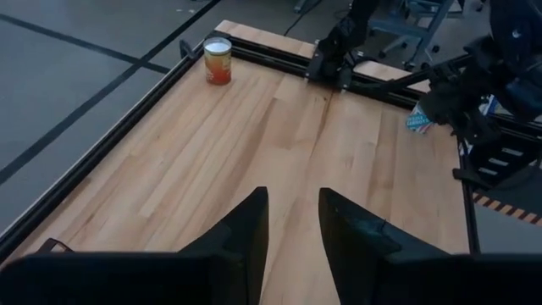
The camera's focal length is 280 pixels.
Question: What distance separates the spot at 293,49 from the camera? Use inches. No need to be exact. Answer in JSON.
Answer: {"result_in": 34}

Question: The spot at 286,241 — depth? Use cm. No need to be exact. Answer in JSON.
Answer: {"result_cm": 49}

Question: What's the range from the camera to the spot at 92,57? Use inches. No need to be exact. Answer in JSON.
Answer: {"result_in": 83}

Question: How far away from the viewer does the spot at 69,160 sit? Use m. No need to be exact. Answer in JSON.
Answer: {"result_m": 1.53}

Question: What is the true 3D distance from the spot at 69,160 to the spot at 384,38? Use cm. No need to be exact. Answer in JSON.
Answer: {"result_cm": 268}

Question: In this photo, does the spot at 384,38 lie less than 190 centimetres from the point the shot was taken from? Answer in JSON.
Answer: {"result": false}

